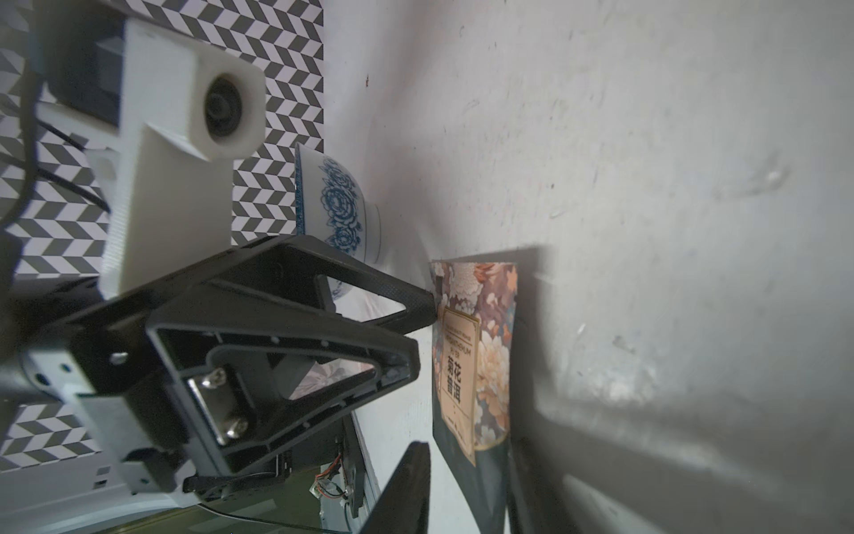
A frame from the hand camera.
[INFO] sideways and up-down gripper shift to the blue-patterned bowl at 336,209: 7.3cm left, 4.0cm up
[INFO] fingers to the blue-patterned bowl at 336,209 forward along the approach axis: 12.7cm
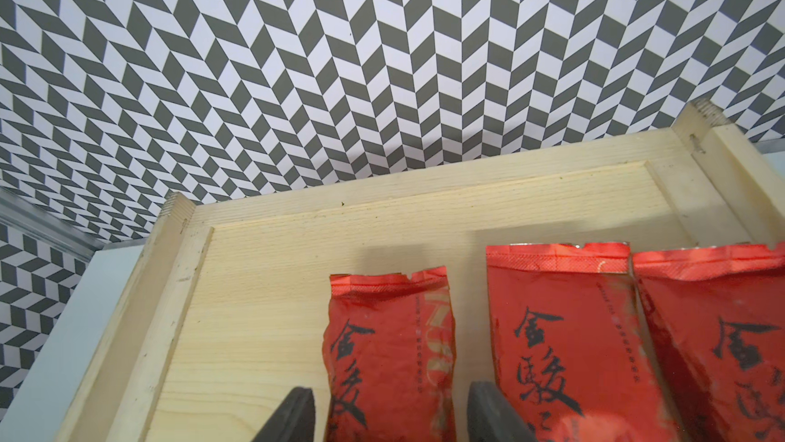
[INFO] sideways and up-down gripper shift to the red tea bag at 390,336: 0.7cm right, 0.9cm up
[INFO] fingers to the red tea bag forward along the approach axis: 1.3cm
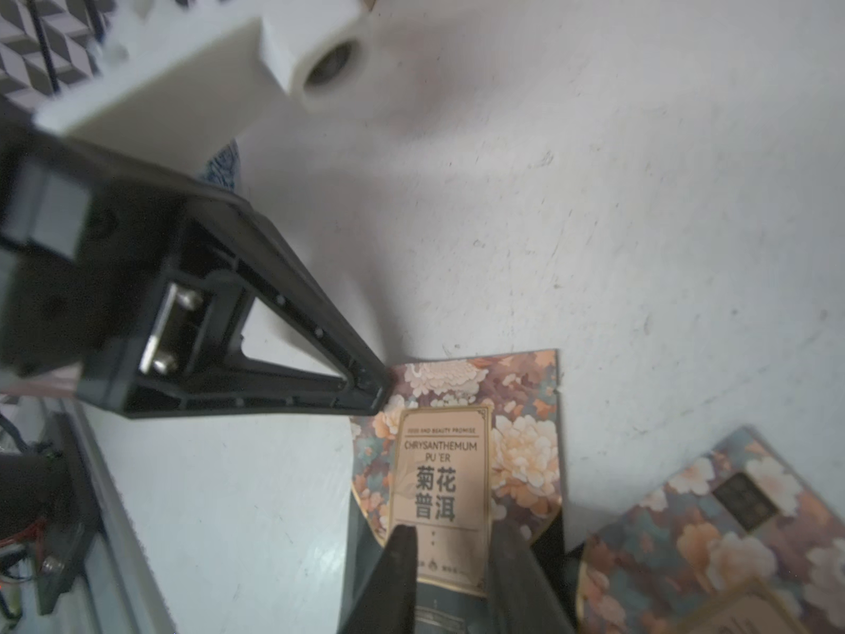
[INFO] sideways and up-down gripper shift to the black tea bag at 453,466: 0.6cm right, 0.1cm up
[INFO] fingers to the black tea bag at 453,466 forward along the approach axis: 2.1cm
